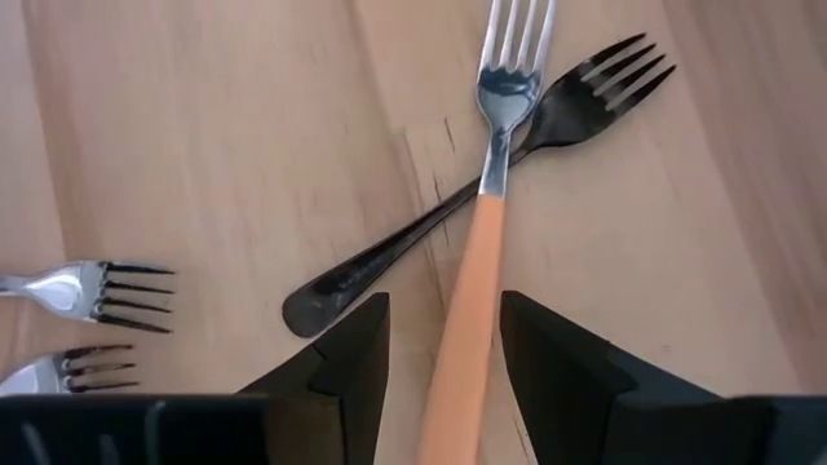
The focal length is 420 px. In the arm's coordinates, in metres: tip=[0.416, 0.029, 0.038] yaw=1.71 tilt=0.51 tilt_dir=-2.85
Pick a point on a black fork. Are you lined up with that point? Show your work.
Black fork: pixel (446, 209)
Spot straight below the gripper: (449, 303)
Offset right in the image ≈ 0.000 m
Offset up in the image ≈ 0.034 m
Image right, in the arm's axes = (cos(yaw), sin(yaw)) = (cos(1.71), sin(1.71)) = (-0.139, 0.990)
Image up, in the arm's axes = (-sin(yaw), cos(yaw)) = (-0.990, -0.139)
Move = offset right × image right + offset up × image up = 0.000 × (-0.139, 0.990) + 0.034 × (-0.990, -0.139) = (-0.034, -0.005) m
Target = tip + move = (0.416, 0.029) + (-0.034, -0.005) = (0.382, 0.024) m
Length of the move = √((-0.034)² + (-0.005)²) = 0.034 m
Lined up (within 0.02 m)? 0.034 ≥ 0.02, so no
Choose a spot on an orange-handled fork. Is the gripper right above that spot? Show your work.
Orange-handled fork: pixel (481, 246)
Spot straight below the gripper: (449, 303)
Offset right in the image ≈ 0.011 m
Offset up in the image ≈ 0.020 m
Image right, in the arm's axes = (cos(yaw), sin(yaw)) = (cos(1.71), sin(1.71)) = (-0.139, 0.990)
Image up, in the arm's axes = (-sin(yaw), cos(yaw)) = (-0.990, -0.139)
Move = offset right × image right + offset up × image up = 0.011 × (-0.139, 0.990) + 0.020 × (-0.990, -0.139) = (-0.021, 0.008) m
Target = tip + move = (0.416, 0.029) + (-0.021, 0.008) = (0.395, 0.037) m
Length of the move = √((-0.021)² + 0.008²) = 0.022 m
Lined up (within 0.02 m)? 0.022 ≥ 0.02, so no
